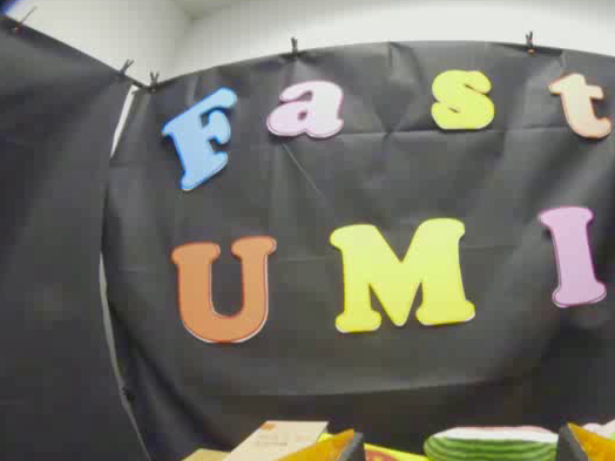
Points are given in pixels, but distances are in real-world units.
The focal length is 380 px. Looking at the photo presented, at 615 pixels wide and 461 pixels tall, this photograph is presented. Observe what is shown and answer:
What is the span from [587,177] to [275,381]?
3.138 feet

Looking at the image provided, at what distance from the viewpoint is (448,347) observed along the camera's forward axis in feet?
2.461

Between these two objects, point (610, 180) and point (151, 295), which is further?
point (151, 295)

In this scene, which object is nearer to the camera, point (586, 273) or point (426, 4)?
point (586, 273)

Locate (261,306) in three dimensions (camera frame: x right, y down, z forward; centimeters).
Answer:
(-12.2, 20.5, 91.6)

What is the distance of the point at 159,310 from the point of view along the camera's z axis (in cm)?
101.6

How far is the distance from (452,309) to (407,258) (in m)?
0.164

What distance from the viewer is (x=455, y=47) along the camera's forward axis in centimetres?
90.0

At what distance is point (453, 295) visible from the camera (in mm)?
770

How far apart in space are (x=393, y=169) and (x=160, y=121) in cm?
82.6

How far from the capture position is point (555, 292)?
68.2 centimetres

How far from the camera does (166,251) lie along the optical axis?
1044 millimetres

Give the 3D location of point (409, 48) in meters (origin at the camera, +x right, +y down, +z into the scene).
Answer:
(0.227, -0.605, 0.944)

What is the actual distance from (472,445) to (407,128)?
814mm

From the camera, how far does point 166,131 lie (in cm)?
112.8

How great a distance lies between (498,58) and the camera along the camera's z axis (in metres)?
0.859

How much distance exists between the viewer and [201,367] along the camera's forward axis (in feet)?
3.114

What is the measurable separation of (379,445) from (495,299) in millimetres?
496

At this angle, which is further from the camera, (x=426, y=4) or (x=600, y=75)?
(x=426, y=4)

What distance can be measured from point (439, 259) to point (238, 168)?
23.49 inches

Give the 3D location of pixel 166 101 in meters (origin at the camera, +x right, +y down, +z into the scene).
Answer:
(-0.541, -0.507, 1.171)
